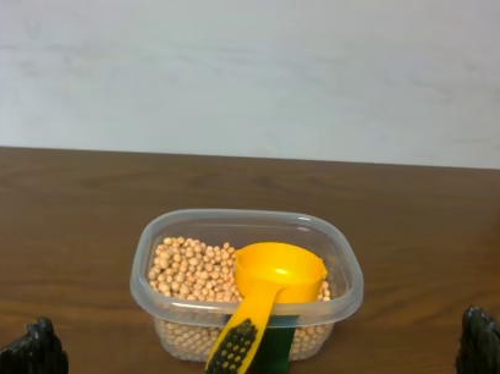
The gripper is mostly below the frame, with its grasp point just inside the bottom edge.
Is the gripper to the left of the yellow scoop at 279,270 in the image?
Answer: yes
Tell me the along-axis distance from the gripper's tips to the yellow scoop at 279,270. (Unit: meters) Use a full sentence.
Answer: The gripper's remaining advance to be level with the yellow scoop at 279,270 is 0.186 m.
